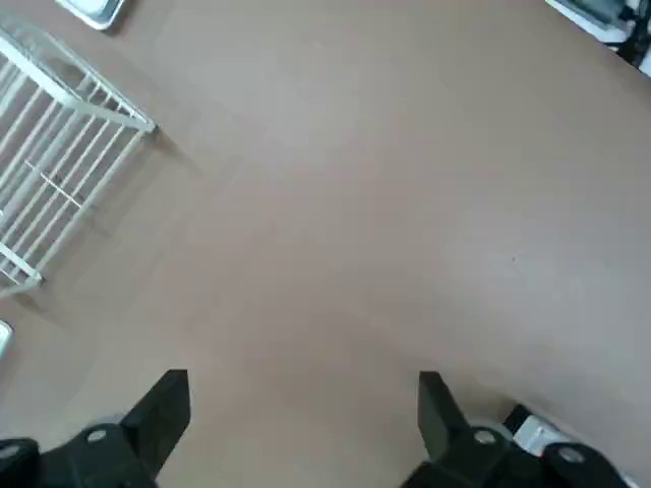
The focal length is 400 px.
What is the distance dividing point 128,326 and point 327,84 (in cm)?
46.7

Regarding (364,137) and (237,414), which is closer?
(364,137)

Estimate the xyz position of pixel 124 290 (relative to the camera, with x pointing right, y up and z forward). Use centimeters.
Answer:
(-30.9, -6.2, 59.8)

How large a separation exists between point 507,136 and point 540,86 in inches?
3.03

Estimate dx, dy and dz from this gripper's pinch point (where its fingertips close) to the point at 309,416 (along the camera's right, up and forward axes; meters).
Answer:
(-0.019, -0.212, 0.463)

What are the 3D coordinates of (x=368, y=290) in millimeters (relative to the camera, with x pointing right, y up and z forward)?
(61, -60, 583)

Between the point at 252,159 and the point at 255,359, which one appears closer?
the point at 252,159

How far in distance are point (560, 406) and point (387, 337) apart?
0.953 ft

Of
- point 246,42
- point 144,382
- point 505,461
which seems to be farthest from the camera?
point 144,382

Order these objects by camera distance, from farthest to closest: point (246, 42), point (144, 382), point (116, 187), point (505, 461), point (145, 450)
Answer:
point (144, 382)
point (116, 187)
point (246, 42)
point (145, 450)
point (505, 461)

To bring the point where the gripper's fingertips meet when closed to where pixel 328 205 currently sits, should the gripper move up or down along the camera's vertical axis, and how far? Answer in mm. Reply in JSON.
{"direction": "up", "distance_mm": 113}

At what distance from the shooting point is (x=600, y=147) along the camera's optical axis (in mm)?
537

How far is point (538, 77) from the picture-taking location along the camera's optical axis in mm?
526

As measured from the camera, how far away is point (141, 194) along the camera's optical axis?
0.573 m

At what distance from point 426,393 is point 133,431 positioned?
0.087 m

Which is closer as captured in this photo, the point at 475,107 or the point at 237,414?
the point at 475,107

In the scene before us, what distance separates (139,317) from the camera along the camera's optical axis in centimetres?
60.4

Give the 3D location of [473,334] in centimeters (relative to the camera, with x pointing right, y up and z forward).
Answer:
(21.8, -12.8, 58.7)

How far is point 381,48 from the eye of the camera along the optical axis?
0.528 meters

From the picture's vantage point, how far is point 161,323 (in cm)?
60.4

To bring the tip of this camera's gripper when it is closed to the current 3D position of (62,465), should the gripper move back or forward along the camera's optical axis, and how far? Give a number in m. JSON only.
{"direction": "back", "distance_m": 0.064}

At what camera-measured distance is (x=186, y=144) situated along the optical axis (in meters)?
0.559

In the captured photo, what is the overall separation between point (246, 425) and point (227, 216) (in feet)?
1.095

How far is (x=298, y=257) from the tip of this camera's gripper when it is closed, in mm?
426

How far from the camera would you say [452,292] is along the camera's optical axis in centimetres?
57.8

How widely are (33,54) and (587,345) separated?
893mm

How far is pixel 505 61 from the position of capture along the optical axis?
20.64 inches
